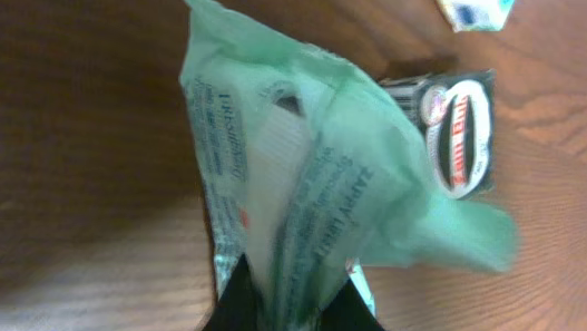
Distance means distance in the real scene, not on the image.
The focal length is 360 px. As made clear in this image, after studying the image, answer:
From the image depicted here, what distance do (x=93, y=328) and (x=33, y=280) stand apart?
0.075ft

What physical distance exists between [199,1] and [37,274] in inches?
3.55

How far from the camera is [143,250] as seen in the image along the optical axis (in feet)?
0.36

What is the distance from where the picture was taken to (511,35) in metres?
0.25

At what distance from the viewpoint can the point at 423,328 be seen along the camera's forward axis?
222 millimetres

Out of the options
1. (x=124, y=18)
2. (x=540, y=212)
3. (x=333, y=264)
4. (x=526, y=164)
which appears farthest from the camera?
(x=540, y=212)

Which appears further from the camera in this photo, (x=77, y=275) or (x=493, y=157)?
(x=493, y=157)

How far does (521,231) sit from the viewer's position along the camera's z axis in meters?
0.30

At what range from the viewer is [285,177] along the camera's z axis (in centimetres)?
7.9

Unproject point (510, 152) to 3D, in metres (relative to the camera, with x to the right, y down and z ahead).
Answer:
(0.157, -0.010, 0.266)

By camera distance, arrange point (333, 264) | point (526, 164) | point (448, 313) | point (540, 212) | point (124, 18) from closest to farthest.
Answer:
point (333, 264) → point (124, 18) → point (448, 313) → point (526, 164) → point (540, 212)

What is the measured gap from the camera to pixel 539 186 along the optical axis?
0.31m

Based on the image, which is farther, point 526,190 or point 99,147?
point 526,190

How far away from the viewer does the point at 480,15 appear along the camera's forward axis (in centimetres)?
17.3

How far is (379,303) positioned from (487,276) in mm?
123

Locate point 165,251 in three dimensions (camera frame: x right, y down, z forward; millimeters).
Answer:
(-41, 27, 115)

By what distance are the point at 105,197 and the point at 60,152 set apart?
1.7cm

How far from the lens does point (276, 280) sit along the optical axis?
7.6 cm

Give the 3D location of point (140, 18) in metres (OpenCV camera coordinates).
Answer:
(-0.044, -0.042, 0.101)

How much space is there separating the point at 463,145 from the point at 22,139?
0.18m

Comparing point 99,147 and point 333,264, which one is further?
point 99,147

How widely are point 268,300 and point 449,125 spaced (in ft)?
0.42

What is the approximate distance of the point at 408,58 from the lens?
179mm
